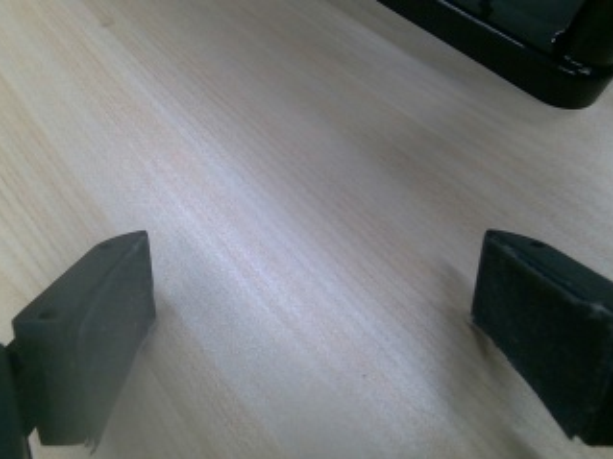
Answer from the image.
does the point at 8,98 sit further than 180 mm away from the lens
Write 1 for yes and 0 for no.
0
Straight-line distance, the point at 550,214 to the point at 318,43? Report lengths in mm.
Close to 95 mm.
Quick one: the point at 537,417 or the point at 550,214, which is farther out from the camera?
The point at 550,214 is the more distant one.
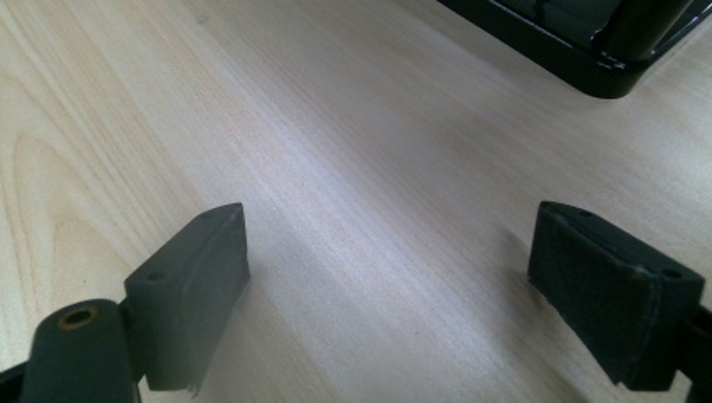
does the point at 513,115 sit further than 200 mm away from the lens
Write 1 for yes and 0 for no.
0
Straight-line distance, the point at 412,261 to the point at 415,106? Report lengths in mm.
Close to 59 mm.
Quick one: the point at 608,277 or the point at 412,261, which is farther out from the camera?
The point at 412,261 is the more distant one.
